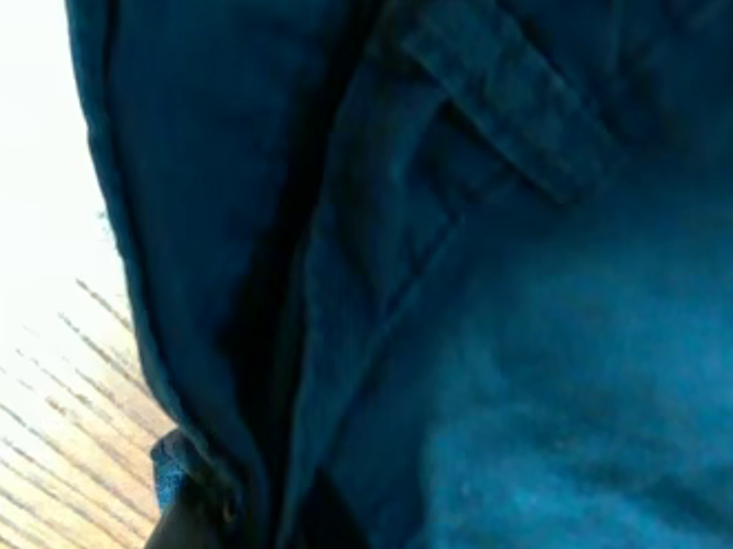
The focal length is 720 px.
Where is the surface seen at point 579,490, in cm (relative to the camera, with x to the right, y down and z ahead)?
(4.3, 4.5, 15.9)

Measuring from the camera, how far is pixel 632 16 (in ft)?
0.343

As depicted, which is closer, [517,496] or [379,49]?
[379,49]

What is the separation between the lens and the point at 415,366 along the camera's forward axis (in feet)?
0.433

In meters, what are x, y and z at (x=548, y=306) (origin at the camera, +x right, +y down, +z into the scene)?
(0.031, 0.005, 0.130)

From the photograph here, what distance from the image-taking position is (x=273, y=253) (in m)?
0.112

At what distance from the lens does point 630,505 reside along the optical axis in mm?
163

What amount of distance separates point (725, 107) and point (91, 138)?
0.093 meters

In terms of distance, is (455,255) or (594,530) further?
(594,530)

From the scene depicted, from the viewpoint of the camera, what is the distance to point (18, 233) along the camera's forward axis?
0.102m

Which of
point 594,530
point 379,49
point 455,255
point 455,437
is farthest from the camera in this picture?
point 594,530

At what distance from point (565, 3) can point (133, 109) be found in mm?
61

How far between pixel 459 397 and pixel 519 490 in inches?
1.23

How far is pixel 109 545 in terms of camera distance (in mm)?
149

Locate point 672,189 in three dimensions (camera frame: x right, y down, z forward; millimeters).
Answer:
(47, -14, 121)

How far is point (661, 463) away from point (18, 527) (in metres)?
0.133

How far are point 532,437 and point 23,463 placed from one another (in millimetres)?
99

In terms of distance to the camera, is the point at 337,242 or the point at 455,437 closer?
the point at 337,242

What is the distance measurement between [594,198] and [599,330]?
2.7 centimetres

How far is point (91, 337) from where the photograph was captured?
116mm

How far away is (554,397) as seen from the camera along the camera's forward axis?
142 mm

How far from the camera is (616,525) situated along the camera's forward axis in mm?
167

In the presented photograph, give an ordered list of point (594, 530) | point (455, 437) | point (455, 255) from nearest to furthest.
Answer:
point (455, 255)
point (455, 437)
point (594, 530)
